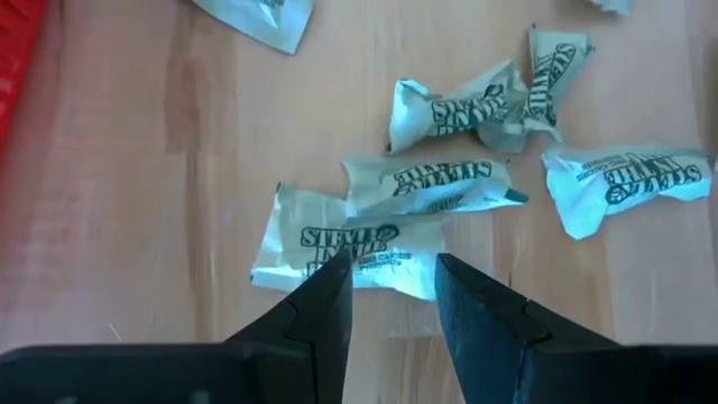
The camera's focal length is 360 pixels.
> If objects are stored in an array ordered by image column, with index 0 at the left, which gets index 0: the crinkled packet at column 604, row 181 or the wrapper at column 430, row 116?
the wrapper
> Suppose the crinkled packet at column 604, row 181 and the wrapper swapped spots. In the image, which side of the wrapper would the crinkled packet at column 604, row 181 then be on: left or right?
left
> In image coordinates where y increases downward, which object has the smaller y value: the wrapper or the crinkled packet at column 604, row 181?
the wrapper
